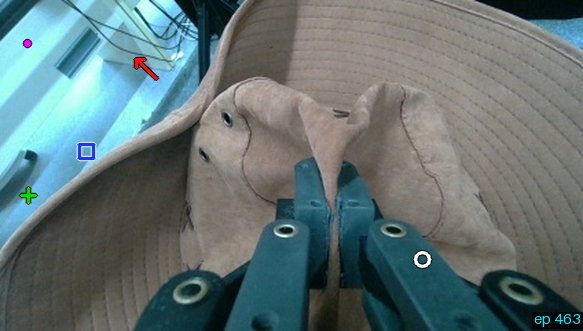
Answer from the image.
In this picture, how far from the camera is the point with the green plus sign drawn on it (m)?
1.45 meters or so.
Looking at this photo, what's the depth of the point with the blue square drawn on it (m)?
1.49 meters.
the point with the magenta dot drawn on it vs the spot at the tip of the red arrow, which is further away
The spot at the tip of the red arrow is the farther one.
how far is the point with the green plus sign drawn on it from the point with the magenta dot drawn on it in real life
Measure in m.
Around 0.79 meters.
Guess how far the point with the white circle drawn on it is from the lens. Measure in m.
I'd estimate 0.06 meters.
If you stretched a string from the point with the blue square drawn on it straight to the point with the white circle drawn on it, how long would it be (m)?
Best guess: 1.78 meters.
